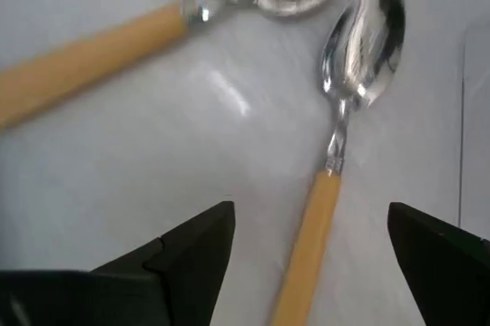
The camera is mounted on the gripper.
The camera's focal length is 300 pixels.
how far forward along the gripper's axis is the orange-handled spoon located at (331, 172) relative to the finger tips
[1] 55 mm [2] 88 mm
[1]
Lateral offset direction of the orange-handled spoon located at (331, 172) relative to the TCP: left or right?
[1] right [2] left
[1]
